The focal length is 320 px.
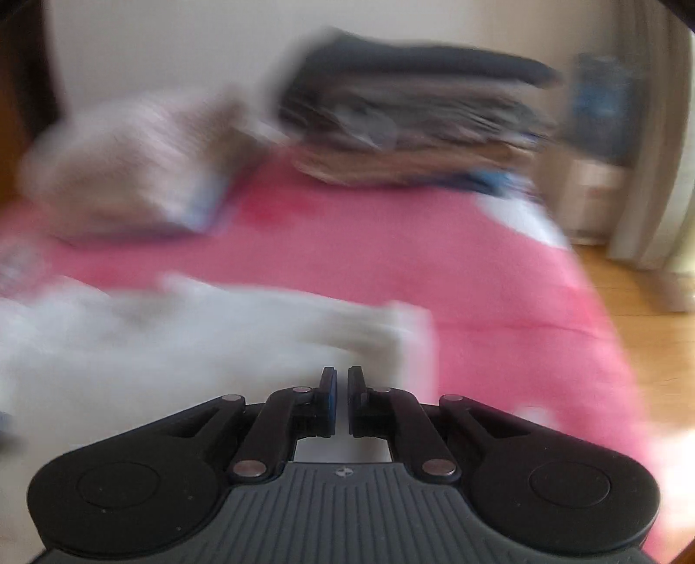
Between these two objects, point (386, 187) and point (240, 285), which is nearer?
point (240, 285)

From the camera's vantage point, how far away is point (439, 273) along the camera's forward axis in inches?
8.45

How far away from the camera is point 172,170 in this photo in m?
0.272

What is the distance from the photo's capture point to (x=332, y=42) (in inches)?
10.42

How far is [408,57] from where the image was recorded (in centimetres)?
20.5

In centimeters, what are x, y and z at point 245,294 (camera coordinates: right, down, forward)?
(-6.7, -0.2, 20.8)

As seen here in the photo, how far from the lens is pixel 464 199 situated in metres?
0.285

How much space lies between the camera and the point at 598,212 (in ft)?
2.969

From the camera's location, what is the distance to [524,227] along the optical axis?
0.243 metres

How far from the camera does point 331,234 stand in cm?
26.7

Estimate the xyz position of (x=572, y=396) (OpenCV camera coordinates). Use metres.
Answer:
(0.120, 0.053, 0.135)

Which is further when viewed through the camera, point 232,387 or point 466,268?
point 466,268

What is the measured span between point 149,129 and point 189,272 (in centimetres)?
14.2

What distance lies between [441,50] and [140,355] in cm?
33.5

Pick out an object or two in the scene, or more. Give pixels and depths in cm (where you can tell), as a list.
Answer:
- wooden floor (652, 347)
- sweatshirt (152, 347): 18.6 cm

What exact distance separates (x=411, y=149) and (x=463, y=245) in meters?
0.106

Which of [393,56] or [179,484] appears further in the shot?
[393,56]

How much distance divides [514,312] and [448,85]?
18.6cm
